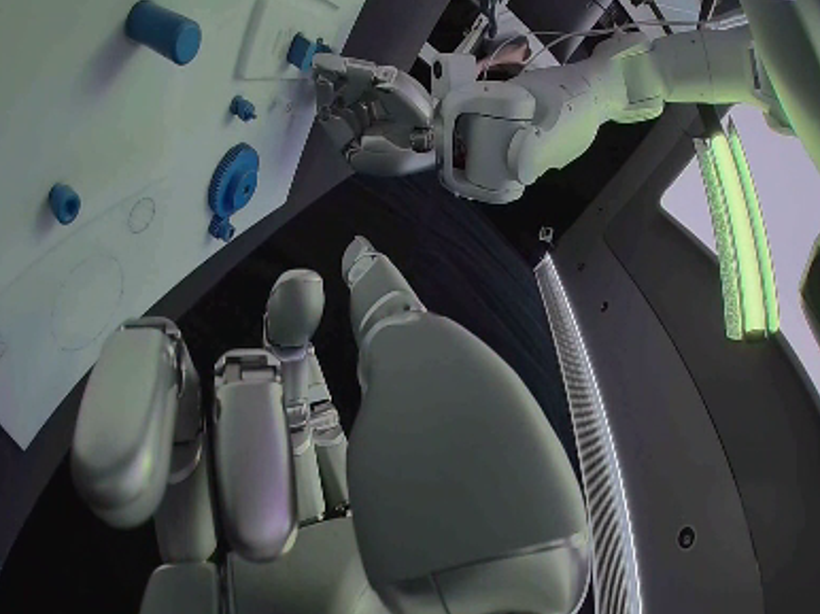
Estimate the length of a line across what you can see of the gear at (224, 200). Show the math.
True size ≈ 8.0 cm
Edges: (209, 232), (252, 146)
Size in the image = sqrt((252 - 209)^2 + (232 - 146)^2) = 96 px
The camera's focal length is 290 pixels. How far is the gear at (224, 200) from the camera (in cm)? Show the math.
Depth = focal length * true size / size in the image = 290 * 8.0 / 96 = 24.2 cm
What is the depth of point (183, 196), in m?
0.193
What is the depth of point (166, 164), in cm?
15.6
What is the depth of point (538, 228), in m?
2.657
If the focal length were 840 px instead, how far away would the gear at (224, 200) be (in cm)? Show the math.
Depth = focal length * true size / size in the image = 840 * 8.0 / 96 = 70.0 cm
